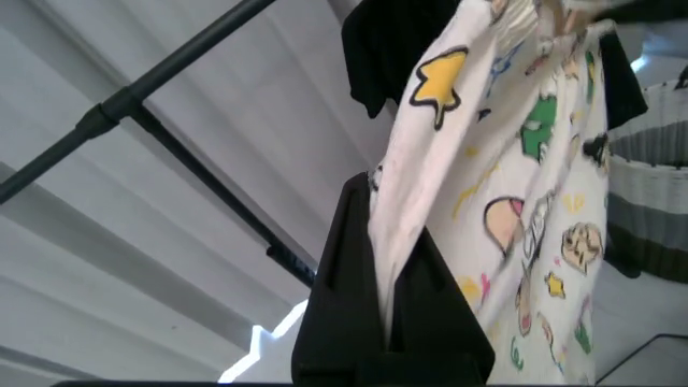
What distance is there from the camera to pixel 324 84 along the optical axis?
3.060 feet

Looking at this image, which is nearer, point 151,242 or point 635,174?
point 635,174

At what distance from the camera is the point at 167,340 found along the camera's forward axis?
3.749 feet

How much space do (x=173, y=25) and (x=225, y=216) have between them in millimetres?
522

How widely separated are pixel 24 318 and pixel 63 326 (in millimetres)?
91

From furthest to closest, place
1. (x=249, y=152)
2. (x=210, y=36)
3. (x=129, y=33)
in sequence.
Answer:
1. (x=249, y=152)
2. (x=129, y=33)
3. (x=210, y=36)

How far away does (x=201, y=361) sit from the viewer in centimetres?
125.6

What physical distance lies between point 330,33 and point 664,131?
0.943 meters

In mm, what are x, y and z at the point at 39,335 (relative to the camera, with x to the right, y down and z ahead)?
(-845, 391, 963)

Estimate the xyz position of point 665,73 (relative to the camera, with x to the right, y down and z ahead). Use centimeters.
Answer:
(134.0, -50.6, 143.0)

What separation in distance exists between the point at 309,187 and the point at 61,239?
66.1cm

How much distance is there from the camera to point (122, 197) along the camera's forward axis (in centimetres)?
87.8

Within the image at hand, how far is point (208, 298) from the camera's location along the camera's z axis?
3.813 feet

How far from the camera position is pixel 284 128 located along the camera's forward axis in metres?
0.946

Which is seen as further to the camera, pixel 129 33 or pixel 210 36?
pixel 129 33

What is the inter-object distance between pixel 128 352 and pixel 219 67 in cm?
94.7

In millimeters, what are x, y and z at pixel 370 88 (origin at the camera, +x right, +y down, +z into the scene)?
(63, -236, 769)

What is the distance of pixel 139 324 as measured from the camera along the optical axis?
1.067 metres

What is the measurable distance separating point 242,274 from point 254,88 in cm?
62.6

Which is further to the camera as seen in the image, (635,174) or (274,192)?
(274,192)

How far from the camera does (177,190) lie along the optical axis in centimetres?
92.9

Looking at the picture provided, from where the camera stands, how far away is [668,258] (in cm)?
89.3

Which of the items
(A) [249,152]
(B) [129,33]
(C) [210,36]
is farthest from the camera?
(A) [249,152]
